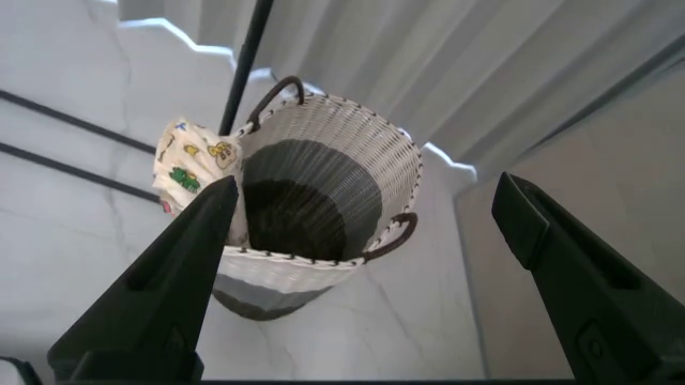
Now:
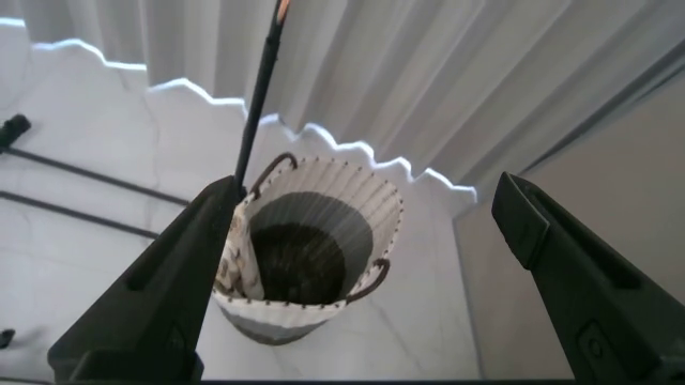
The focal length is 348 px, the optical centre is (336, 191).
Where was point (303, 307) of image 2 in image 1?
[312, 262]
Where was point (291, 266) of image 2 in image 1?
[282, 233]
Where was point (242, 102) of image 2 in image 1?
[230, 52]
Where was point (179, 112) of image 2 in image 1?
[156, 55]
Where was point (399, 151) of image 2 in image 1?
[400, 122]
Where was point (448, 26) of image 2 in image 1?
out of view
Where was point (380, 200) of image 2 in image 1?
[393, 155]
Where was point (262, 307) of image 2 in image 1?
[261, 259]
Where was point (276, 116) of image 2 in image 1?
[268, 71]
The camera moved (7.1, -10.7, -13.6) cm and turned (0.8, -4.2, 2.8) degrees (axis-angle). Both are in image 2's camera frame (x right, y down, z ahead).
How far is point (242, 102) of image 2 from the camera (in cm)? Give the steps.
Same point in image 1: (230, 52)
Lens distortion: small
Corrected for the turn = (230, 52) rotated by (-0.8, 4.2, -2.8) degrees = (251, 65)
Shift in y = 65 - 102 = -37 px
Pixels from centre = 65 - 191 = -126 px
Depth = (focal length * move down - pixels from centre * move ahead) / shift = (348 * (-10.7) - (-126) * (-13.6)) / (-37) = (-3723.6 - 1713.6) / (-37) = -5437.2 / (-37) = 147.0 cm
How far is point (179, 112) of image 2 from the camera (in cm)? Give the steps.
Same point in image 1: (156, 55)
Lens distortion: small
Corrected for the turn = (156, 55) rotated by (-0.8, 4.2, -2.8) degrees = (182, 73)
Shift in y = 73 - 112 = -39 px
Pixels from centre = 73 - 191 = -118 px
Depth = (focal length * move down - pixels from centre * move ahead) / shift = (348 * (-10.7) - (-118) * (-13.6)) / (-39) = (-3723.6 - 1604.8) / (-39) = -5328.4 / (-39) = 136.6 cm
